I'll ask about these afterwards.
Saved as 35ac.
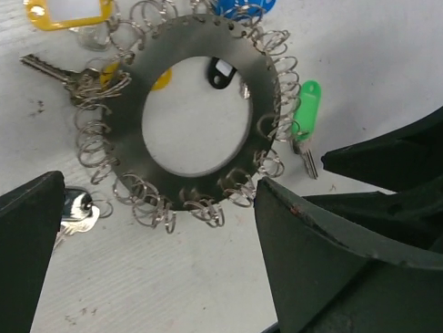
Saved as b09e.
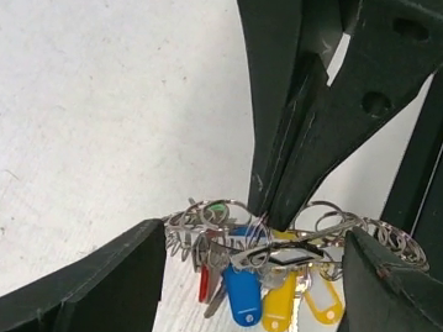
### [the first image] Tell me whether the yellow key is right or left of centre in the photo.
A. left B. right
A.

